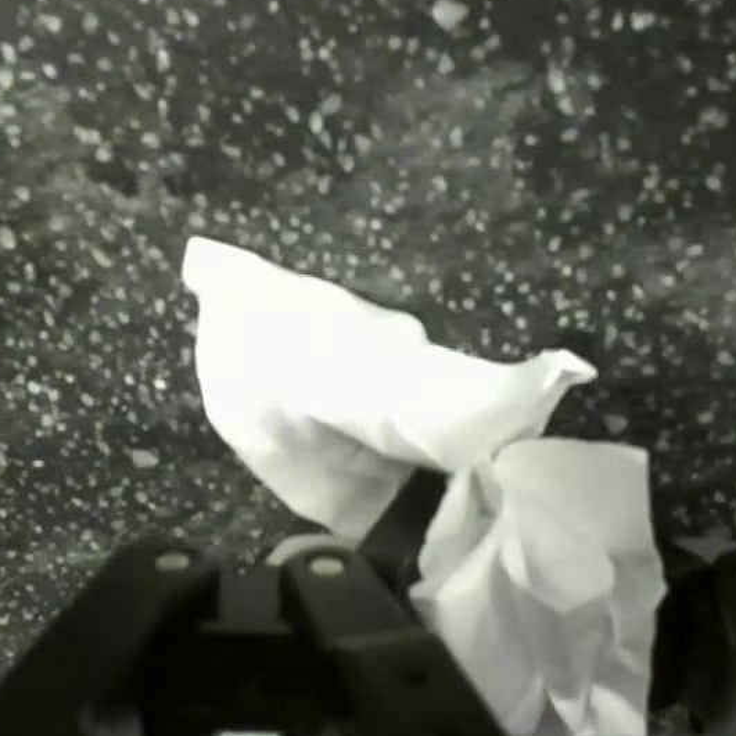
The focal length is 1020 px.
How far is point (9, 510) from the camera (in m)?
0.203
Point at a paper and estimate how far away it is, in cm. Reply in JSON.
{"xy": [340, 399], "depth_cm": 15.2}
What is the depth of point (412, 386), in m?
0.150
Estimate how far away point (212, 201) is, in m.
0.151
